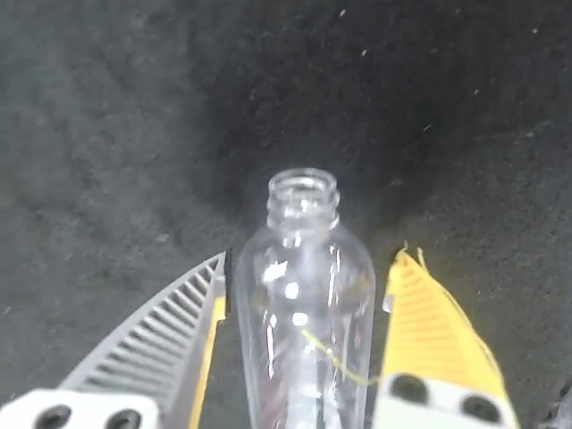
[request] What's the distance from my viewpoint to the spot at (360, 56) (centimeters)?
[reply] That's 11.6 centimeters.
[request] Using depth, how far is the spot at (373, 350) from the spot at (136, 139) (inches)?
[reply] 4.5 inches
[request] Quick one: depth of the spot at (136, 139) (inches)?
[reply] Estimated at 4.9 inches.
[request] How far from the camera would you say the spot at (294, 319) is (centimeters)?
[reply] 11.4 centimeters.
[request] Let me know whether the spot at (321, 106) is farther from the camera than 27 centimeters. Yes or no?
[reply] no
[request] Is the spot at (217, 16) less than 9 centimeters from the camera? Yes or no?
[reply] no
